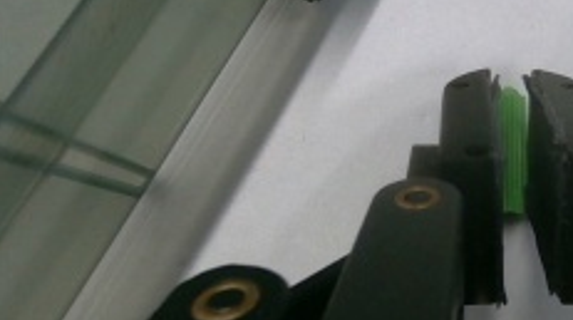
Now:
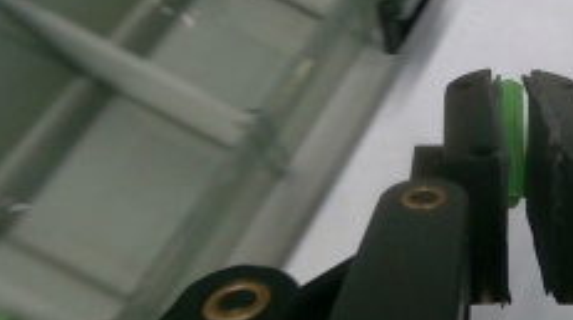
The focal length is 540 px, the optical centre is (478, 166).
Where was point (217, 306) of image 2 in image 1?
on the gripper
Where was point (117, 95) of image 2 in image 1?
out of view
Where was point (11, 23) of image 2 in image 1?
out of view
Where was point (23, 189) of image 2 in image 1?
out of view
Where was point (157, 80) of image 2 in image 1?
out of view
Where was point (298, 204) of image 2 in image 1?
[174, 234]
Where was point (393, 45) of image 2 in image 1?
out of view
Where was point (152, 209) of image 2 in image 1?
out of view
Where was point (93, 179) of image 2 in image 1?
out of view
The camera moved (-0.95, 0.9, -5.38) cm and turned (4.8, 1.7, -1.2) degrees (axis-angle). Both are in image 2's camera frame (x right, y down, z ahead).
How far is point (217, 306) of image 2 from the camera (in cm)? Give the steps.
In image 1: it moves with the camera, so can't triangulate
Depth by eye ~ 6.2 cm
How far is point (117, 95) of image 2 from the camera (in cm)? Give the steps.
In image 1: out of view, so can't triangulate
Depth by eye ~ 15.0 cm
